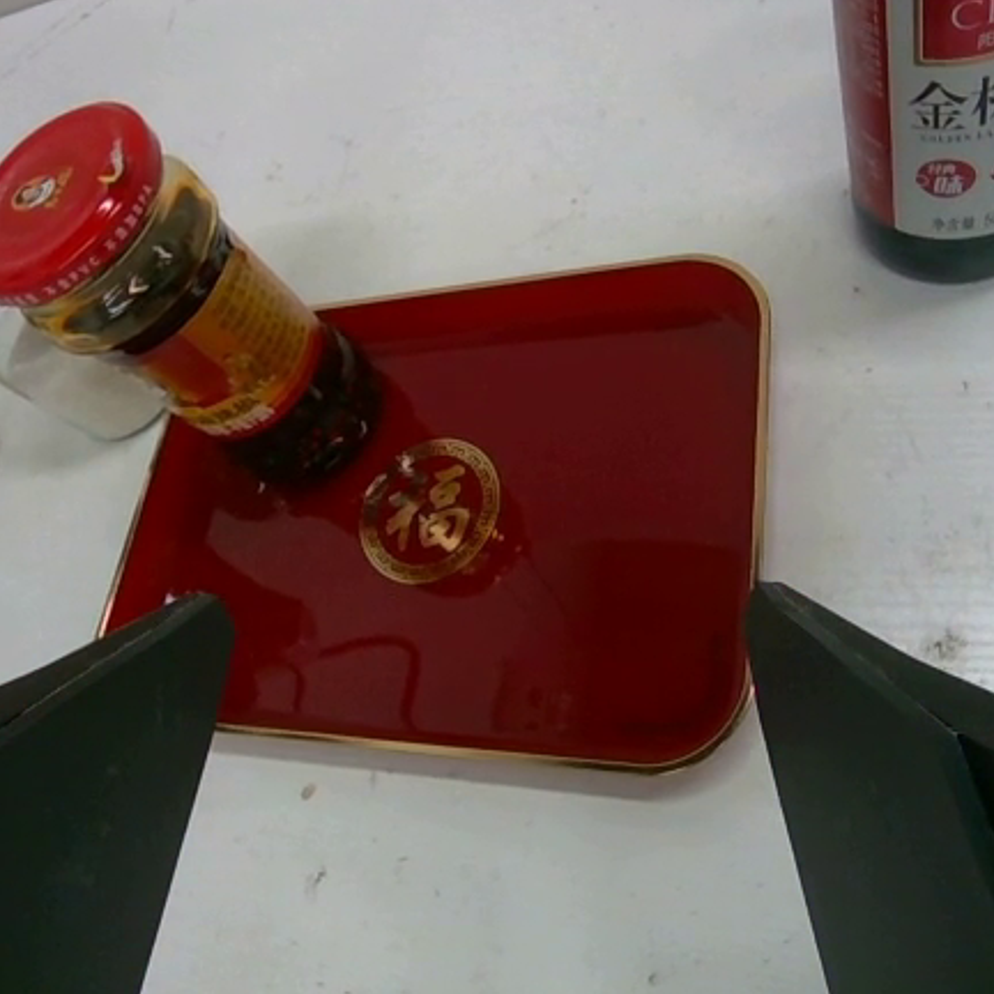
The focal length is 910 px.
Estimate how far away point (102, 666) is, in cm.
10.6
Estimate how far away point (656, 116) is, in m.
0.362
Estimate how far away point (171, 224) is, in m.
0.250
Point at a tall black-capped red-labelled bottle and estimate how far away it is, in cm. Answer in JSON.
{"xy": [974, 33], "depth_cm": 20.0}
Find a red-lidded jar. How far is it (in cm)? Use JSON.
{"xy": [93, 231], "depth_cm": 23.6}
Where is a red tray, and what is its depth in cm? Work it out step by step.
Position in the image: (585, 408)
Edge pixels: (421, 748), (450, 291)
Span in the image = √((450 − 421)² + (748 − 291)²) = 458 px
True span ≈ 16.5 cm
Distance = focal length × true span / span in the image = 910 × 16.5 / 458 = 32.8 cm
